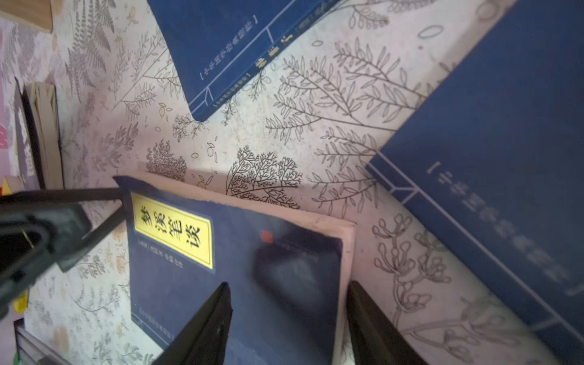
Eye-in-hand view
The point at (204, 214) — depth? Measure in cm. 11.9
the camera and the point at (495, 308) less than 4cm apart? no
Next, the distance between the point at (107, 126) and the point at (286, 24). Measure in cm. 22.1
Next: the point at (107, 126) or the point at (233, 213), which is closer to the camera? point at (233, 213)
How far away does the point at (286, 24) sit from the point where this was shot? Measure in cm. 10.0
When you look at this picture and think about how far things are from the camera, which would you say is nearer, the point at (142, 342) or the point at (189, 115)? point at (189, 115)
If you stretched a string from the point at (189, 115) straight to the point at (142, 342), how long would it be? Measure in cm. 20.7
Could you work out the distance between the point at (495, 308) and the point at (204, 214)? Measure in cm. 13.3
